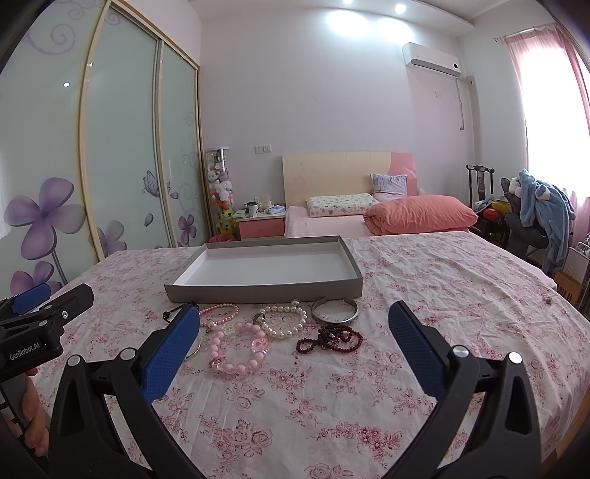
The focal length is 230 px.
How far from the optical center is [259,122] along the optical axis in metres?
2.178

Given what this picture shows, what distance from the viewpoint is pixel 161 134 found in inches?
55.00

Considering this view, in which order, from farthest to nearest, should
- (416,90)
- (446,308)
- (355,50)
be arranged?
(416,90) > (355,50) > (446,308)

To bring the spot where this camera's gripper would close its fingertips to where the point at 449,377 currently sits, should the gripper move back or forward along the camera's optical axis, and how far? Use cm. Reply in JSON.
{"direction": "back", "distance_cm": 7.7}

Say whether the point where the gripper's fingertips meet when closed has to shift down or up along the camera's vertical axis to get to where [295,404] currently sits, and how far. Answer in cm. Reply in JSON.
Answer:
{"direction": "down", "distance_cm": 11.8}

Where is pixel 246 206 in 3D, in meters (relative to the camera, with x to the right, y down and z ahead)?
(-0.524, -0.360, 2.428)

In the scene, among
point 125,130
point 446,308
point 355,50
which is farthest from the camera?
point 355,50

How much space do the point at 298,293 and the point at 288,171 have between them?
2101mm

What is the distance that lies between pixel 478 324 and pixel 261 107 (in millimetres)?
2508

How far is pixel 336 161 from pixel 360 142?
372mm

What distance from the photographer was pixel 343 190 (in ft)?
7.647

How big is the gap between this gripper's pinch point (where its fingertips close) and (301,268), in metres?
0.315

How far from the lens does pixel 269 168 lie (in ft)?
7.660

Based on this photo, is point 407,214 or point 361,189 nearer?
point 407,214

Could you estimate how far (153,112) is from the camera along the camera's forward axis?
1293mm

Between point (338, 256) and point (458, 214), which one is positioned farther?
point (458, 214)

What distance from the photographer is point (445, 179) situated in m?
2.373

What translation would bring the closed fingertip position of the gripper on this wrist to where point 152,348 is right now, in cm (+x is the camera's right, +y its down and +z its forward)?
(-5.5, 0.4, -6.3)

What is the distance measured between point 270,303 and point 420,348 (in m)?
0.289

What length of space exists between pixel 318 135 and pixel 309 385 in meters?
2.403

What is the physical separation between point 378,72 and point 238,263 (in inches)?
106.57

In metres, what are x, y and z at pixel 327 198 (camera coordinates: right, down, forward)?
(0.324, -0.409, 2.226)

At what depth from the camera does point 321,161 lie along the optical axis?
2.260 m

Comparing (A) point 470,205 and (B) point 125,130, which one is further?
(A) point 470,205

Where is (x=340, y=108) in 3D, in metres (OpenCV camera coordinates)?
(0.492, -1.416, 2.134)

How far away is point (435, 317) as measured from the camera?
257 mm

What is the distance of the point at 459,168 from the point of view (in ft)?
7.622
